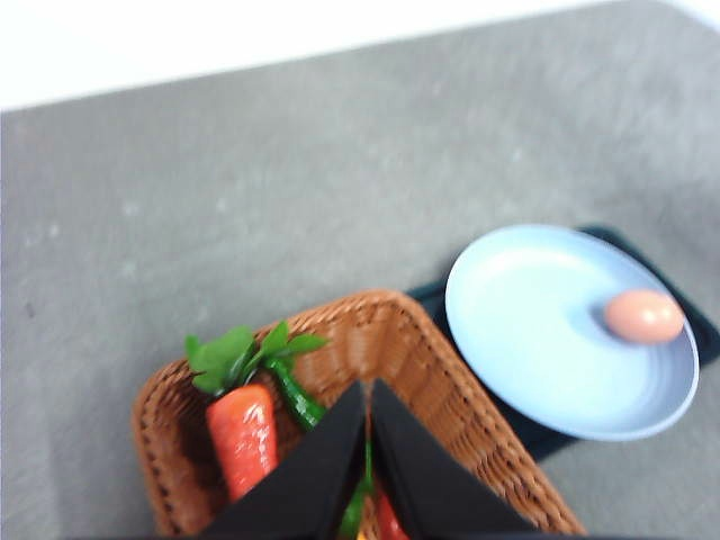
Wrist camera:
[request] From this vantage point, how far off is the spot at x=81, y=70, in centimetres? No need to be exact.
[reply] 58
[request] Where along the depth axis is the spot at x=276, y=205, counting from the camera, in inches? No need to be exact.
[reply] 20
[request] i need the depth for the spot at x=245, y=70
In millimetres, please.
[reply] 667
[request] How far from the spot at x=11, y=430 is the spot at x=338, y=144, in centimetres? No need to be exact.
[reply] 41
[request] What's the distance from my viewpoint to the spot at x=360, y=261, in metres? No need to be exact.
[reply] 0.48
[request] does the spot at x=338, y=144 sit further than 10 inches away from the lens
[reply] Yep
